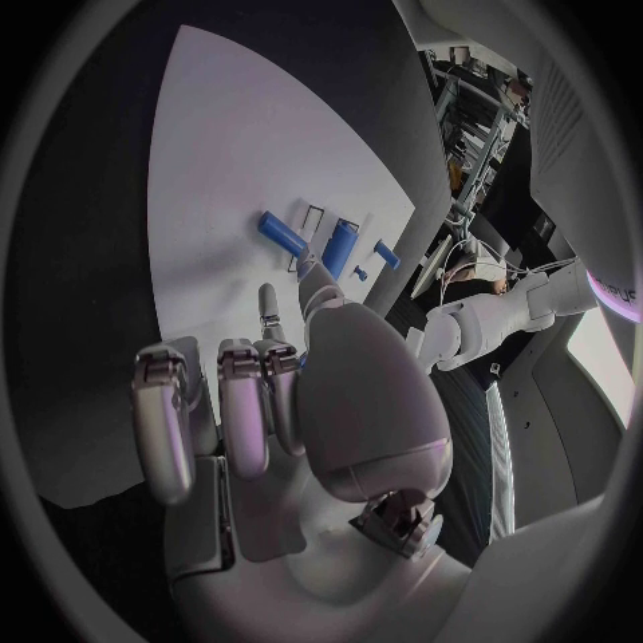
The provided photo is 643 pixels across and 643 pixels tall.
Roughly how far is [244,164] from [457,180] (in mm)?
1537

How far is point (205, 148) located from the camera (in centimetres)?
7.6

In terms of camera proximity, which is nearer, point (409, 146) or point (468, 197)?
point (409, 146)

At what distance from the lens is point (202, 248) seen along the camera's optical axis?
113 mm

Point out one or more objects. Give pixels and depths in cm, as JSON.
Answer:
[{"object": "block", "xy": [339, 245], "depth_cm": 17.7}, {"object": "pin", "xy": [283, 232], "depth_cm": 13.7}]

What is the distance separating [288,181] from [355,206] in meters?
0.099

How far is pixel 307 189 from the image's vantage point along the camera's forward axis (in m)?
0.144

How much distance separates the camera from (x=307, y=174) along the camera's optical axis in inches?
5.28

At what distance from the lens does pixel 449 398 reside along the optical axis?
143.2 centimetres

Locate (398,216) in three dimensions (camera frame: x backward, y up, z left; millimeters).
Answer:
(-282, 148, -144)

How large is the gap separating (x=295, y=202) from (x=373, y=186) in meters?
0.113

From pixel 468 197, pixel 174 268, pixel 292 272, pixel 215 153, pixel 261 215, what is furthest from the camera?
pixel 468 197

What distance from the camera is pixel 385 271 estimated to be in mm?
404

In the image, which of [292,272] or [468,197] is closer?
[292,272]

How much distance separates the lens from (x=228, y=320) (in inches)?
6.75

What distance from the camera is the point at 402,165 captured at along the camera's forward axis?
0.676 ft

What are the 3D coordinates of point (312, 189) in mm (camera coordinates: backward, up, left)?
(-147, 95, 4)

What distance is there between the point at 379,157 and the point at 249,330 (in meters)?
0.224
